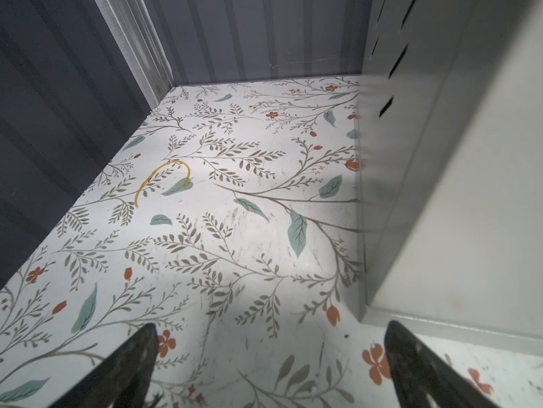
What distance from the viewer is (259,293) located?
156 mm

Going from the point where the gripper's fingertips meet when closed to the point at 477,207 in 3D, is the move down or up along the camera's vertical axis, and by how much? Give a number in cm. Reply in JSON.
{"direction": "up", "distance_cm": 5.0}

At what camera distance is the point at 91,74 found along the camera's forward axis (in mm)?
307

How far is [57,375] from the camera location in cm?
14.1

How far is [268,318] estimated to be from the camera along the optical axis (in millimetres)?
145

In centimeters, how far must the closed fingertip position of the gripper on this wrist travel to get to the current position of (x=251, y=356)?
5.3

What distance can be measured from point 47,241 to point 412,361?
0.944 ft

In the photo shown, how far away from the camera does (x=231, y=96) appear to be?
1.094 feet

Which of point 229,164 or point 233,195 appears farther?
point 229,164

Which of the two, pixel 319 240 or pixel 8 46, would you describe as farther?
pixel 8 46

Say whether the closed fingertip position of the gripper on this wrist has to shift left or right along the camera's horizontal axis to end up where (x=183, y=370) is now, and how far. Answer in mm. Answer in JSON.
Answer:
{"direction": "left", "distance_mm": 51}

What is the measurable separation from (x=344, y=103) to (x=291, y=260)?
210 millimetres

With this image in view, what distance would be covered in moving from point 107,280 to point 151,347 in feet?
0.389

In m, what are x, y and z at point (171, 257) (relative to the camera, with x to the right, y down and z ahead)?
(-0.080, 0.040, 0.183)

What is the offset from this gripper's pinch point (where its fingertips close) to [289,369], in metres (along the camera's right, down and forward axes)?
(0.011, 0.036, 0.034)

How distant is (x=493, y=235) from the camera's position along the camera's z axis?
64 millimetres

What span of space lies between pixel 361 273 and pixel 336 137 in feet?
0.480

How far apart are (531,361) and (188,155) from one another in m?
0.299

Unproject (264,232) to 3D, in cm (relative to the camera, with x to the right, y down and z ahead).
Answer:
(-0.5, 2.2, 18.5)

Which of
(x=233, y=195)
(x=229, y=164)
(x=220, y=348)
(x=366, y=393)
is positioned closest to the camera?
(x=366, y=393)

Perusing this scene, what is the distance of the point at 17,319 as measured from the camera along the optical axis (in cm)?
16.7

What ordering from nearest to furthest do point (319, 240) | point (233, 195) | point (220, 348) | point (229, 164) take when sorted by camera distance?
point (220, 348) < point (319, 240) < point (233, 195) < point (229, 164)

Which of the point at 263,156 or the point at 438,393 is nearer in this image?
the point at 438,393

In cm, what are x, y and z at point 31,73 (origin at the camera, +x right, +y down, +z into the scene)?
(-25.8, -13.1, 24.4)

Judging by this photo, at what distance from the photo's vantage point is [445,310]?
0.106 meters

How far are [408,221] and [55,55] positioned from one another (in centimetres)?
39.1

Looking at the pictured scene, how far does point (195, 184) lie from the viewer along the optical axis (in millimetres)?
230
